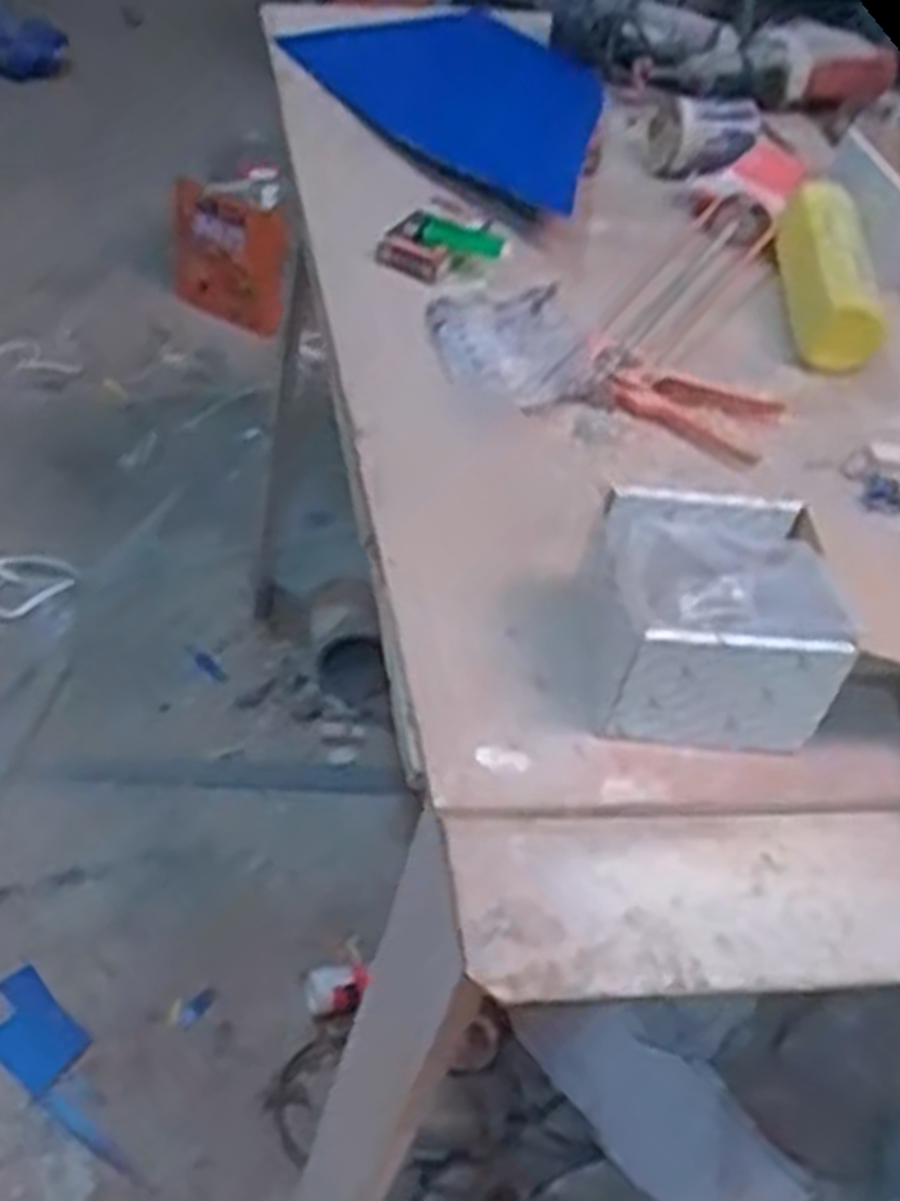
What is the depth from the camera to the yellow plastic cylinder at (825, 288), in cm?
113.4
